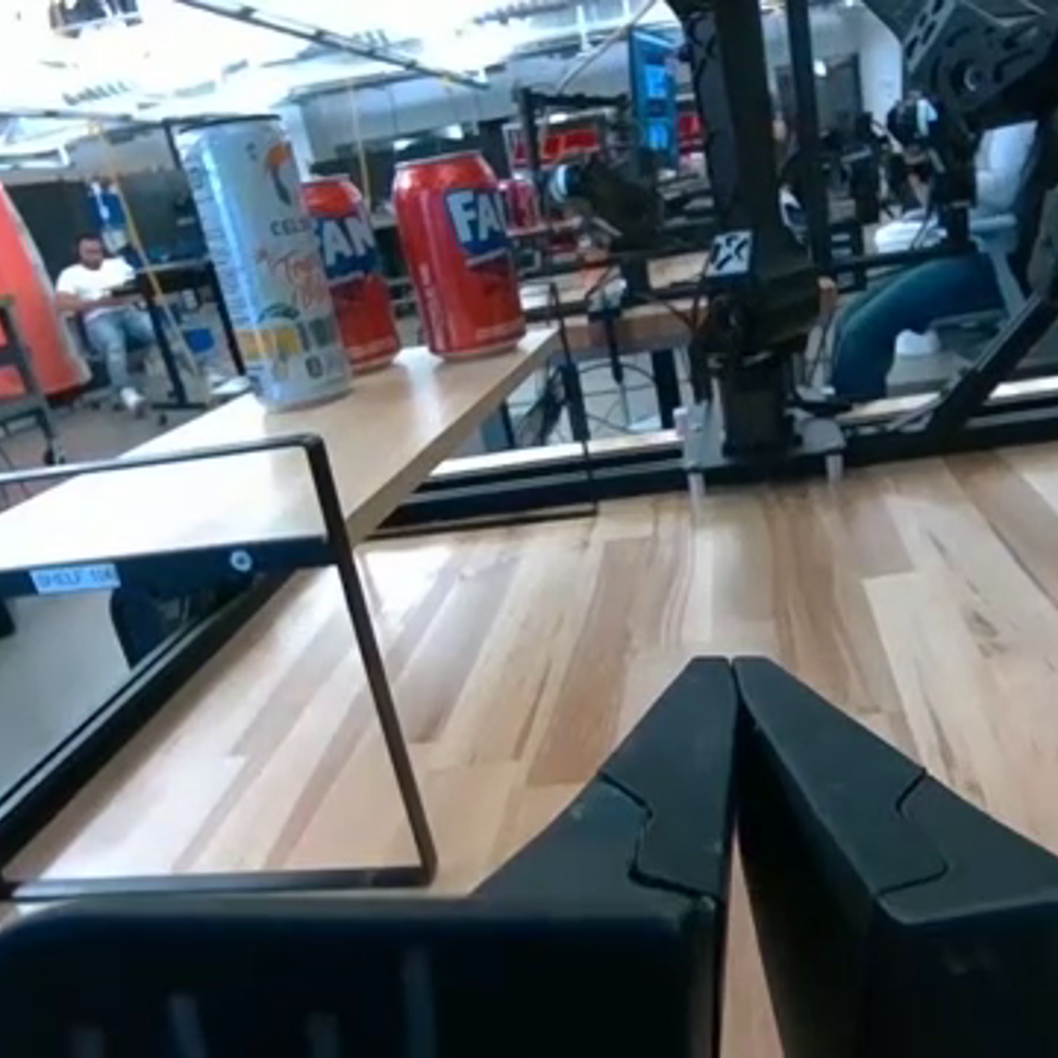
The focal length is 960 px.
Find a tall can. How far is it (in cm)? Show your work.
Pixel: (451, 207)
Endpoints: (407, 265), (509, 247)
Size in the image = √((509 − 407)² + (265 − 247)²) = 104 px
Real size ≈ 6.4 cm
Depth = focal length × real size ÷ size in the image = 960 × 6.4 ÷ 104 = 59.1 cm
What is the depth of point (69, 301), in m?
3.92
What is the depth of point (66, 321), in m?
3.94
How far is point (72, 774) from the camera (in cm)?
47.8
